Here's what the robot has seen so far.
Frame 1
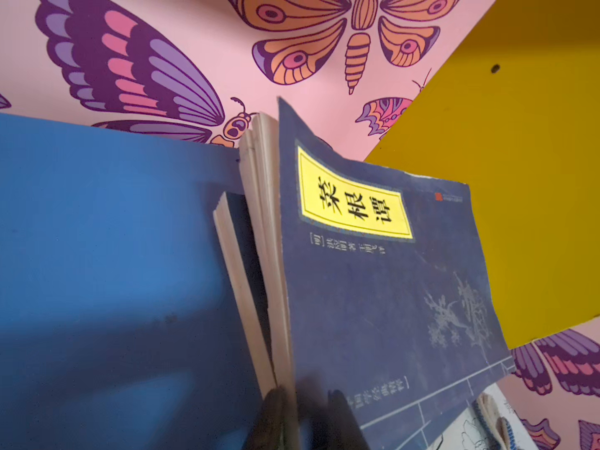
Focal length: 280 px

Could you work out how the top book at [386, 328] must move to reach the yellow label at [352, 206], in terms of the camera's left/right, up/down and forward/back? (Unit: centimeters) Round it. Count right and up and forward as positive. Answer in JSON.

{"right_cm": -1, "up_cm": 5, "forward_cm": 2}

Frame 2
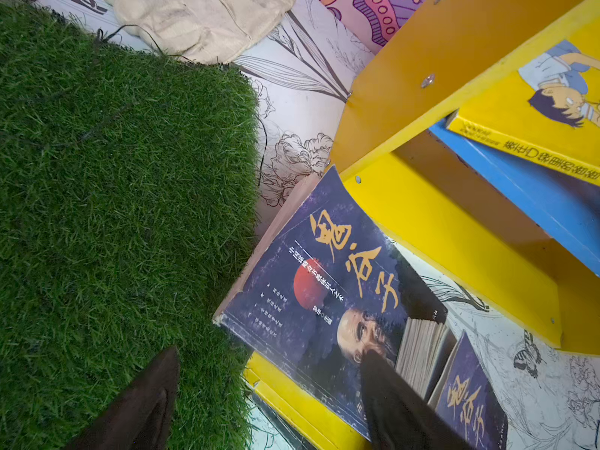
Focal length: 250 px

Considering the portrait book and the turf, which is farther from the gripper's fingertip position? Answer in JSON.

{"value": "portrait book"}

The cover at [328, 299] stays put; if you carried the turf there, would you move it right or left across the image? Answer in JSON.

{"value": "right"}

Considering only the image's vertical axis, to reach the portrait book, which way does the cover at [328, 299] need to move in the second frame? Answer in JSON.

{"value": "up"}

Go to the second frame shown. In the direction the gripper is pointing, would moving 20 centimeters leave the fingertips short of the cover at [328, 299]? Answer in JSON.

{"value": false}

